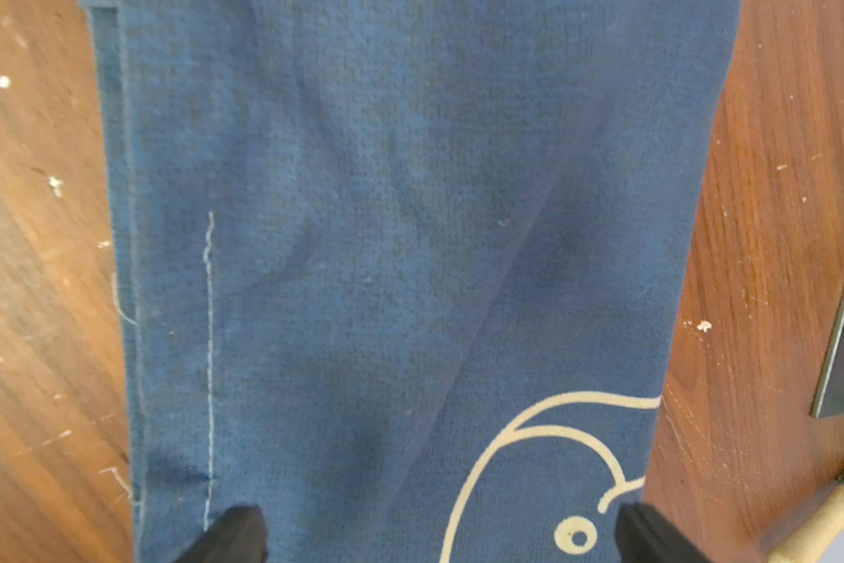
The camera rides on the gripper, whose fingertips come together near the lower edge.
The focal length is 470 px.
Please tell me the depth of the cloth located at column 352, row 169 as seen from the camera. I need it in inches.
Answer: 5.0 inches
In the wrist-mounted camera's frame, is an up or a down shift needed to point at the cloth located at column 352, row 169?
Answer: Up
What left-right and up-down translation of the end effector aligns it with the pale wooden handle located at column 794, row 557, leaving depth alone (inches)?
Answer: Right 10.0 inches; down 8.7 inches
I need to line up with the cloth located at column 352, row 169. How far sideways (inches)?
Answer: Left 0.8 inches
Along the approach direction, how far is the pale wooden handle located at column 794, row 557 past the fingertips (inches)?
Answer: 5.6 inches
